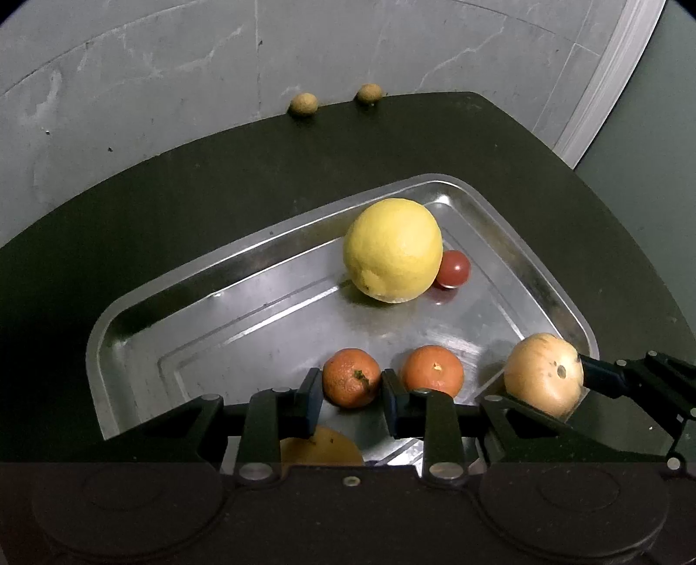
The camera is separated from the point at <429, 107> by 361 mm.
The camera is separated from the point at <639, 344> by 236 mm.
Along the camera's viewing axis, the point at <455, 298> is 224 mm out.
